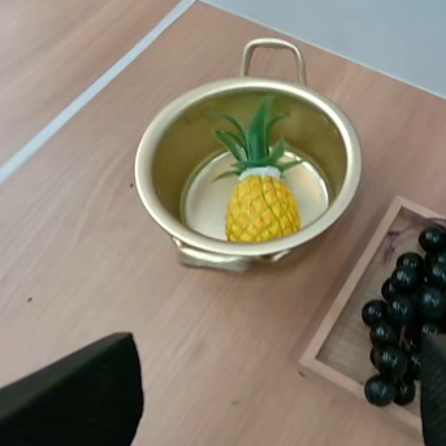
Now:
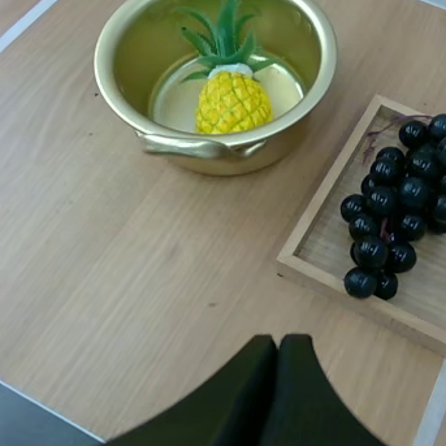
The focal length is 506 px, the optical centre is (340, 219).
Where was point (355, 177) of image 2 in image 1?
[376, 277]
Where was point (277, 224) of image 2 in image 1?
[300, 321]
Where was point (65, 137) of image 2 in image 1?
[101, 227]
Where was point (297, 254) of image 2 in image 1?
[318, 356]
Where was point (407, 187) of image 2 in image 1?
[427, 298]
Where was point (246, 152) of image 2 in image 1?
[274, 259]
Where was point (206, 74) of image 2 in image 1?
[237, 174]
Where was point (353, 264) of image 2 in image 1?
[373, 370]
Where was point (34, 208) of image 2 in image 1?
[69, 298]
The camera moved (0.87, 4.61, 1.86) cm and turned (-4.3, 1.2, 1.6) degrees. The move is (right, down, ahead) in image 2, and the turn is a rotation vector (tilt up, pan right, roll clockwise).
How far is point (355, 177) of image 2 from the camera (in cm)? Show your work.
Same point in image 1: (376, 277)
Lens distortion: small
With the camera's turn undone = (376, 277) rotated by (4.3, -1.2, -1.6) degrees = (366, 238)
Disparity in y = 238 - 177 = 61 px
Pixels from centre = 238 - 219 = 19 px
Depth = (focal length * move down - pixels from centre * move ahead) / disparity = (506 * 4.61 - 19 * 1.86) / 61 = (2332.66 - 35.34) / 61 = 2297.32 / 61 = 37.7 cm
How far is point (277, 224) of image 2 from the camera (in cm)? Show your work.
Same point in image 1: (300, 321)
Lens distortion: small
With the camera's turn undone = (300, 321) rotated by (4.3, -1.2, -1.6) degrees = (292, 283)
Disparity in y = 283 - 224 = 59 px
Pixels from centre = 283 - 219 = 64 px
Depth = (focal length * move down - pixels from centre * move ahead) / disparity = (506 * 4.61 - 64 * 1.86) / 59 = (2332.66 - 119.04) / 59 = 2213.62 / 59 = 37.5 cm
